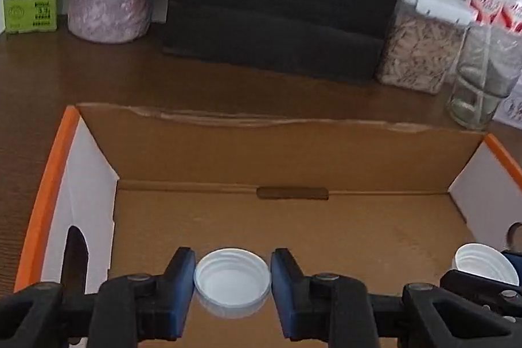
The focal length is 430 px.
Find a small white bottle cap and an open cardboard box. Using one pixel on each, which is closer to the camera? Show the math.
Small white bottle cap: pixel (231, 285), depth ≈ 13.2 cm
Open cardboard box: pixel (40, 211), depth ≈ 18.9 cm
Comparison: 13.2 < 18.9
Closer: small white bottle cap
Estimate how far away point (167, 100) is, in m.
0.421
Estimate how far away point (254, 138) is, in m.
0.298
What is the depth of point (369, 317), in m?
0.081
